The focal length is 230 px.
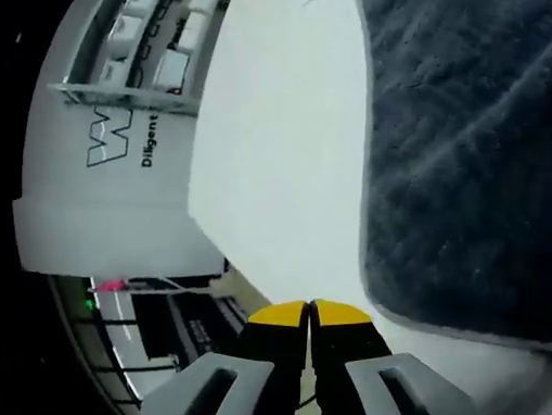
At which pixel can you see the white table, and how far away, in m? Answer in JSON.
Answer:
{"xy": [279, 156], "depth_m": 0.301}

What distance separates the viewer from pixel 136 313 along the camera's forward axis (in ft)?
8.268

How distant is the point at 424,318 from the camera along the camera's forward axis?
130mm

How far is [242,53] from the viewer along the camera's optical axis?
44.6 centimetres

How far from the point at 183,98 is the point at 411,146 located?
73.70 inches

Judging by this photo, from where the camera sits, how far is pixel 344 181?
0.208 meters

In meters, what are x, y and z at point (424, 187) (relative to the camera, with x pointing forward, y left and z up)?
(0.136, -0.103, 0.013)

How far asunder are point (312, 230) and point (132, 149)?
93.20 inches

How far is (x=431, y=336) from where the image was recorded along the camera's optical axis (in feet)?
0.417

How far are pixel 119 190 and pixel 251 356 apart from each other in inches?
97.79

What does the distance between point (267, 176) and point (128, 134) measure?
7.507 ft

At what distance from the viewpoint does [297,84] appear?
0.269 m

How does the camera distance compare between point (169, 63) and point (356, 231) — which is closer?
point (356, 231)

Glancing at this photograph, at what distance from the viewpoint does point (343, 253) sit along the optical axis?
8.22 inches

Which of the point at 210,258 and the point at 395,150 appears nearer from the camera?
the point at 395,150

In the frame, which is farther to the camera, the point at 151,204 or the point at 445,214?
the point at 151,204

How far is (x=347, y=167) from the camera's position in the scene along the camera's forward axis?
0.670ft

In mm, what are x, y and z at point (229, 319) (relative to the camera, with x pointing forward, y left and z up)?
(1975, 466, -1060)
